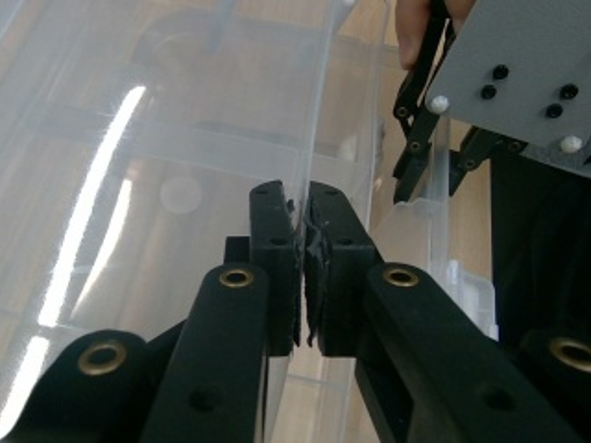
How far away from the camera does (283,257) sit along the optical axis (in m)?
0.086

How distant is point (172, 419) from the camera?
47mm

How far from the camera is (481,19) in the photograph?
0.428 ft

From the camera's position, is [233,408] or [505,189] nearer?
[233,408]

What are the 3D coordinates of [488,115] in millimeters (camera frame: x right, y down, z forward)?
(68, -37, 146)

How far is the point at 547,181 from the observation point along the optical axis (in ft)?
1.344

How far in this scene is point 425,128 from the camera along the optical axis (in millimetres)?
219

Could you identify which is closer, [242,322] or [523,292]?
[242,322]

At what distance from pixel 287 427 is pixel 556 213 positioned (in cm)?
30.4

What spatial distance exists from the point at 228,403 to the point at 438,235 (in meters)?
0.180

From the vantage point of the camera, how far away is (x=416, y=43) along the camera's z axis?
187 millimetres

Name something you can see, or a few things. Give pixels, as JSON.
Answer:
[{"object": "thin clear upright wall", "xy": [318, 102]}]

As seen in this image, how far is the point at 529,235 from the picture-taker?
0.375 m

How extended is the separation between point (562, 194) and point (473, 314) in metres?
0.231

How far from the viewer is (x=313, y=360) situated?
0.268 metres

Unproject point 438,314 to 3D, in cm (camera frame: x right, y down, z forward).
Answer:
(2.4, 1.6, 6.9)

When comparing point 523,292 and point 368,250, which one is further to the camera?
point 523,292

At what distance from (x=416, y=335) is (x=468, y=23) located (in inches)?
4.39
